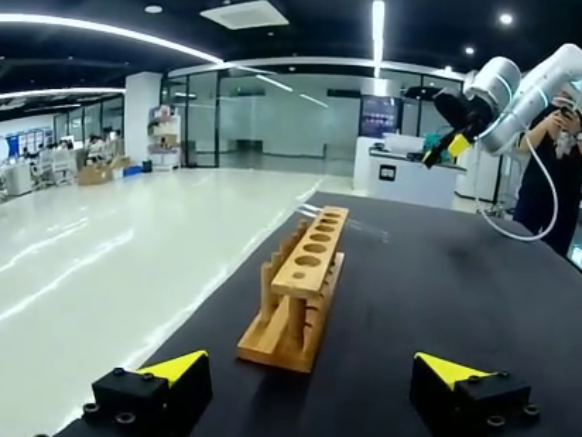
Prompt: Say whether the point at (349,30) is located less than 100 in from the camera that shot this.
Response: No

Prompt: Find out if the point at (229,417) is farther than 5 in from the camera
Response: Yes

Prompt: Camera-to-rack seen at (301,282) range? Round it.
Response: 9 in

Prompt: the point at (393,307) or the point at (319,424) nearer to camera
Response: The point at (319,424)

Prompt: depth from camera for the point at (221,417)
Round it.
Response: 7 in

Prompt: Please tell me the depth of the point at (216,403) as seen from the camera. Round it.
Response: 8 in

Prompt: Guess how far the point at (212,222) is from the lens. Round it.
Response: 129 in

